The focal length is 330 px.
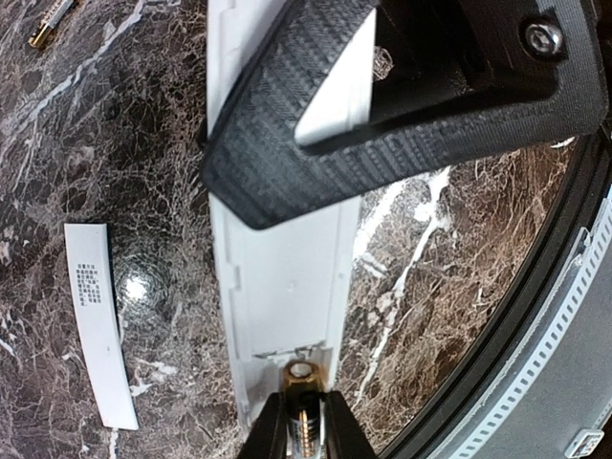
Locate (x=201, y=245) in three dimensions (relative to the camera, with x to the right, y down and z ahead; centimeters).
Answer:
(-5.5, 0.8, 18.0)

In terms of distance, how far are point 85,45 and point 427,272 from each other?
26.3cm

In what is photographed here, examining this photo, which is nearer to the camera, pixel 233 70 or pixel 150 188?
pixel 233 70

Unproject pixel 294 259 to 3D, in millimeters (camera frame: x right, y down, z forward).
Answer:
(-1, 6, 64)

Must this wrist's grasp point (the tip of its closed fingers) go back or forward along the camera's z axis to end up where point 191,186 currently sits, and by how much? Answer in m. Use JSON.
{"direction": "forward", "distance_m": 0.081}

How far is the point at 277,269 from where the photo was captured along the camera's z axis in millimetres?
65

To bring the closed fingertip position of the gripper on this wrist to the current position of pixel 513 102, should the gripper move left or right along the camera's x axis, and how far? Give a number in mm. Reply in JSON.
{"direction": "right", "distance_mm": 35}

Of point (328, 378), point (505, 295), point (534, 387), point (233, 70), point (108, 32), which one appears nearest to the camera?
point (233, 70)

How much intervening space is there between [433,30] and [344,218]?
2.46 inches

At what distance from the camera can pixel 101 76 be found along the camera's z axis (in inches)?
6.00

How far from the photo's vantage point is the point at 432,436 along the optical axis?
0.798 feet

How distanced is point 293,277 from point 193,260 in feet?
0.421

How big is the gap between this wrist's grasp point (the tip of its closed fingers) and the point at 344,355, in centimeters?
12.3

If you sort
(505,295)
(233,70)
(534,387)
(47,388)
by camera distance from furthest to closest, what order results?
(534,387)
(505,295)
(47,388)
(233,70)

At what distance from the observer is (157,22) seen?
0.153m

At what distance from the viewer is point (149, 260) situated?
17.6cm

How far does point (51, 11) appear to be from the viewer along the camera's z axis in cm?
12.9

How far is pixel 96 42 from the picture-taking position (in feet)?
0.484

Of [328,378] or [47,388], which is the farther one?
[47,388]

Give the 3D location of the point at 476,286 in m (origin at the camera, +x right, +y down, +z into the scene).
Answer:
(0.134, 0.041, 0.219)

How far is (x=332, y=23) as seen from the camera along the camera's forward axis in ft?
0.127

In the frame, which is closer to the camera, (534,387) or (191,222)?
(191,222)

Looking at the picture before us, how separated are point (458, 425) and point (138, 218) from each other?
31.5 cm

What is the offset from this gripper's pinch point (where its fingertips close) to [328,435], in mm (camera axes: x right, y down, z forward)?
(5, -5, -24)

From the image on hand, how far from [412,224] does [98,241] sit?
7.50 inches

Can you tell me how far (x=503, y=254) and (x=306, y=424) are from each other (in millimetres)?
215

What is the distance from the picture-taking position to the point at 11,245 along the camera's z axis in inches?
6.17
